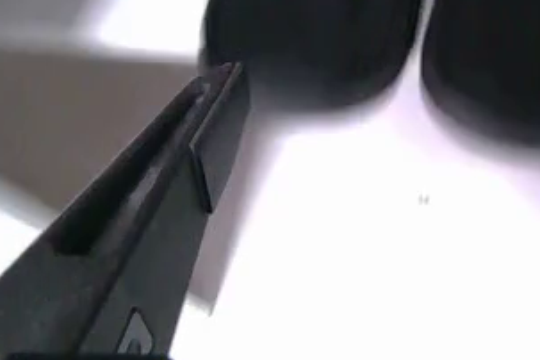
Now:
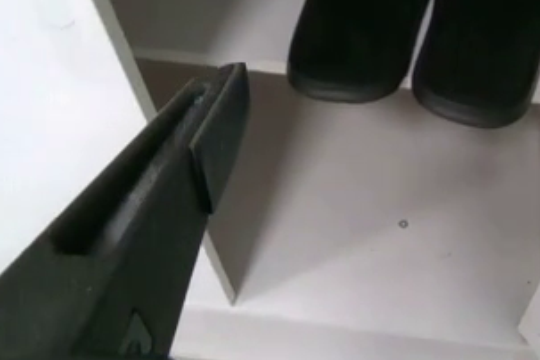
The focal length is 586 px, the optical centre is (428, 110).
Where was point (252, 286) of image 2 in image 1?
[223, 285]
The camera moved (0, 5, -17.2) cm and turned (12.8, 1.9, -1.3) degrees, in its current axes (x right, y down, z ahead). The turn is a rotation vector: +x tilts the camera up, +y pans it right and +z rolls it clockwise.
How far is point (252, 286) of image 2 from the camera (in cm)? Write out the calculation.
Same point in image 1: (223, 285)
Lens distortion: small
Corrected for the turn = (223, 285) rotated by (-12.8, -1.9, 1.3) degrees = (173, 438)
Disparity in y = 438 - 286 = 152 px
Pixels from centre = 438 - 110 = 328 px
Depth = (focal length · move down - pixels from centre · move ahead) / disparity = (586 · 5 - 328 · (-17.2)) / 152 = (2930 - (-5641.6)) / 152 = 8571.6 / 152 = 56.4 cm
